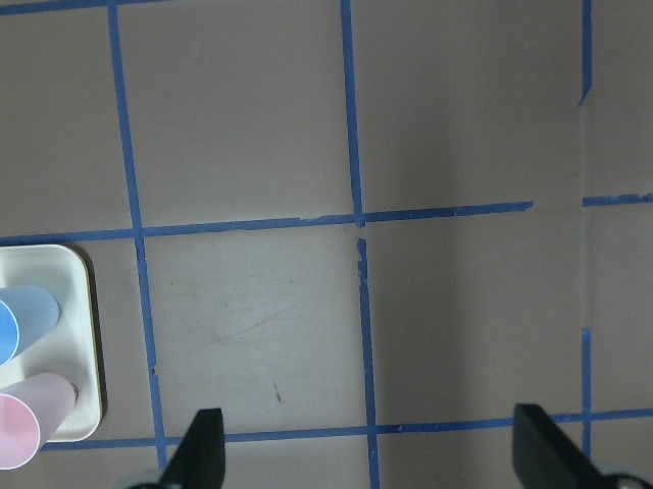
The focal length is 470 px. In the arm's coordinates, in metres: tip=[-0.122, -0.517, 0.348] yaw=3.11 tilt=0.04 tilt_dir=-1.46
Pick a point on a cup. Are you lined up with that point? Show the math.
Cup: at (37, 402)
Going straight down, the gripper lands at: (345, 276)
Gap right in the picture ≈ -0.305 m
Gap up in the picture ≈ -0.110 m
Picture right, in the arm's axes = (cos(yaw), sin(yaw)) = (cos(3.11), sin(3.11)) = (-1.000, 0.032)
Picture up, in the arm's axes = (-sin(yaw), cos(yaw)) = (-0.032, -1.000)
Move = gap right * picture right + gap up * picture up = -0.305 * (-1.000, 0.032) + (-0.110) * (-0.032, -1.000) = (0.309, 0.100) m
New position = tip + move = (-0.122, -0.517) + (0.309, 0.100) = (0.187, -0.417) m
Length of the move = sqrt(0.309^2 + 0.100^2) = 0.325 m
Lined up (within 0.02 m)? 0.325 >= 0.02, so no
